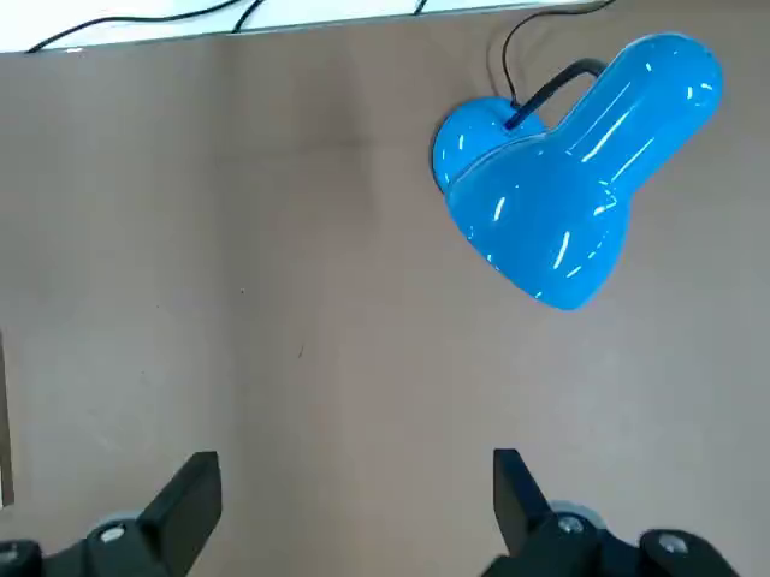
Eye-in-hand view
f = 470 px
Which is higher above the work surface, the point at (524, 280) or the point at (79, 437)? The point at (524, 280).
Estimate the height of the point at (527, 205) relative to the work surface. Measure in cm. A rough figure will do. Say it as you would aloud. Thirty-three centimetres.
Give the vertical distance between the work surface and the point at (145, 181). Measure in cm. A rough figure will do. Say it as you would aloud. Zero centimetres.
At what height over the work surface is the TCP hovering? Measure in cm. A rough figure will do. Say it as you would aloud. Forty centimetres.
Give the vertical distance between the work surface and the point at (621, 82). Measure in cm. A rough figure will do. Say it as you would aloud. Thirty-four centimetres.
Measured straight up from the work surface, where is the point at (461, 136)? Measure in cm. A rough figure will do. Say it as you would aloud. Two centimetres.
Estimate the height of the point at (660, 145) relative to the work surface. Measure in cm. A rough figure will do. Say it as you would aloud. Thirty-four centimetres.
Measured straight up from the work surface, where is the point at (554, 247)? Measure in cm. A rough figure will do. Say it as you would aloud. Thirty-three centimetres.
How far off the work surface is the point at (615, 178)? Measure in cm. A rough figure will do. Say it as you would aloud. Thirty-three centimetres.
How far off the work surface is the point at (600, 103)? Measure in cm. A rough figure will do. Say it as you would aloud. Thirty-three centimetres.
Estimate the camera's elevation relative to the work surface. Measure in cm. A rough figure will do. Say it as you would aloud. Fifty-six centimetres.
